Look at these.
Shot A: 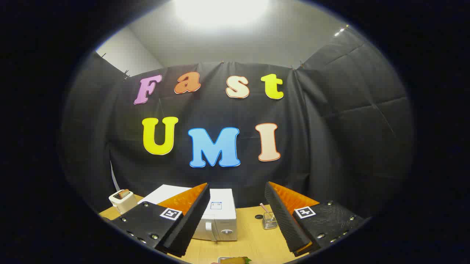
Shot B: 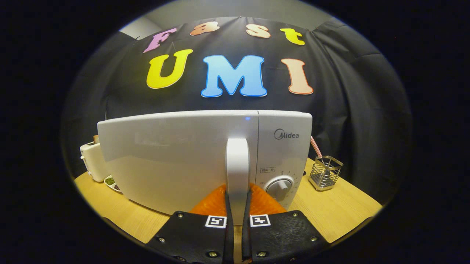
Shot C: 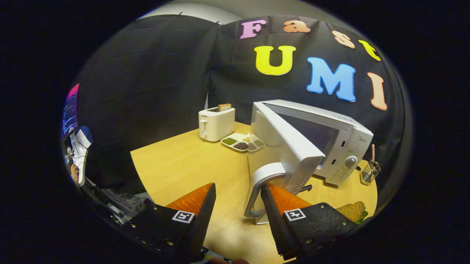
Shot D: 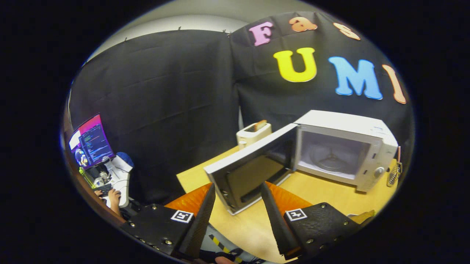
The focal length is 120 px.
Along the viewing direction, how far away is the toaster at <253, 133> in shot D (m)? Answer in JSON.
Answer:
{"value_m": 0.625}
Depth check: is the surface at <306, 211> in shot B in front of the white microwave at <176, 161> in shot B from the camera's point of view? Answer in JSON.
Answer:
{"value": false}
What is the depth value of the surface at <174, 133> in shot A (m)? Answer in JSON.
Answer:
{"value_m": 0.768}
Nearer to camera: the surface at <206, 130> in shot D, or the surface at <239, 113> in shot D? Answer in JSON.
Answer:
{"value": "surface at <206, 130> in shot D"}
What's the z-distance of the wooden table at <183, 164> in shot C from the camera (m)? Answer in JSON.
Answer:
{"value_m": 0.430}
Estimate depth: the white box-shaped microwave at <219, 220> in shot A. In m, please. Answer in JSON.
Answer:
{"value_m": 0.309}
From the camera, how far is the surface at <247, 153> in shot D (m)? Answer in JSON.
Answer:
{"value_m": 0.280}
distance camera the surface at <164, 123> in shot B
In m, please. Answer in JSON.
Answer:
{"value_m": 0.130}
